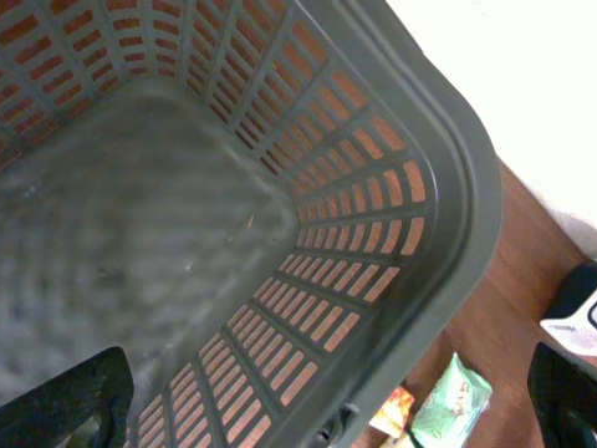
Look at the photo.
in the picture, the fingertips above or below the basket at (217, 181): Below
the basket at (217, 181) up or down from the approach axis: Down
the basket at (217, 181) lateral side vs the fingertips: Left
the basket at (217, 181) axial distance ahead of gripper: 12.8 inches
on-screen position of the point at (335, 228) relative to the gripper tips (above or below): Above
